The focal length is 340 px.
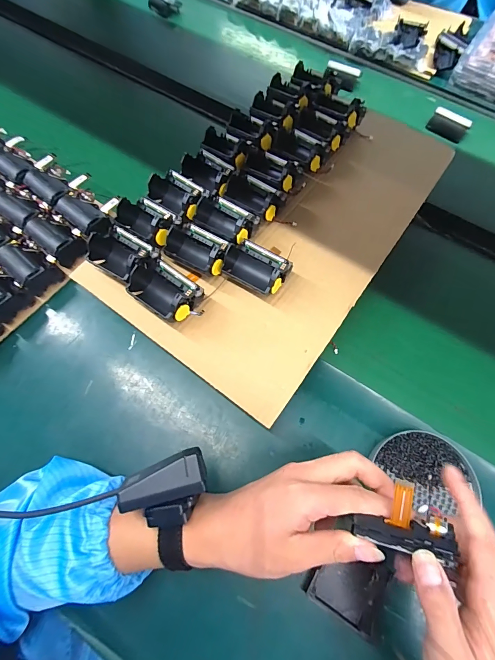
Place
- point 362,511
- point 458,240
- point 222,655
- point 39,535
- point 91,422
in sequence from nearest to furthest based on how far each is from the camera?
point 362,511 → point 39,535 → point 222,655 → point 91,422 → point 458,240

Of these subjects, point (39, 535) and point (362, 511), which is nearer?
point (362, 511)

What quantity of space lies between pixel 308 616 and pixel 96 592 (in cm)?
19.8

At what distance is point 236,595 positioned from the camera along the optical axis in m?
0.337

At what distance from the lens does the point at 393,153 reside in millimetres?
498

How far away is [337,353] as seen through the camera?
435mm

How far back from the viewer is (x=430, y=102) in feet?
2.079

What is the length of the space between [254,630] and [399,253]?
20.71 inches

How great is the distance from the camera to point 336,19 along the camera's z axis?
66.4 cm

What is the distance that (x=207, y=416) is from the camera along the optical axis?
399 millimetres

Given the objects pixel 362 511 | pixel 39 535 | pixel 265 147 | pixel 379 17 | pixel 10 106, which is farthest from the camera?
pixel 379 17

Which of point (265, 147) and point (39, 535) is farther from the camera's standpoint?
point (265, 147)

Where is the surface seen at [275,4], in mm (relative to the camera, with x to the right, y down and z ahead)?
(62, -706, 700)

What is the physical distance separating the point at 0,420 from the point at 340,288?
1.410 ft

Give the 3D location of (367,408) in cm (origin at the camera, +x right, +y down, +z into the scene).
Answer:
(14.3, 9.2, 39.9)

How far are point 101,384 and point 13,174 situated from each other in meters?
0.324

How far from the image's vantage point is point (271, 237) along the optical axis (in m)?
0.435

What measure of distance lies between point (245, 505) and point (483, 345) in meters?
0.486

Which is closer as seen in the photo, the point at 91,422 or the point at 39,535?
the point at 39,535

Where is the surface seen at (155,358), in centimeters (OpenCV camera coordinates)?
(-11.5, 3.5, 42.4)

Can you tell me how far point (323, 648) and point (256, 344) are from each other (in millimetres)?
295

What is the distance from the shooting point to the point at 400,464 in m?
0.366

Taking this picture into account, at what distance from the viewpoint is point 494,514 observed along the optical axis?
1.170 feet
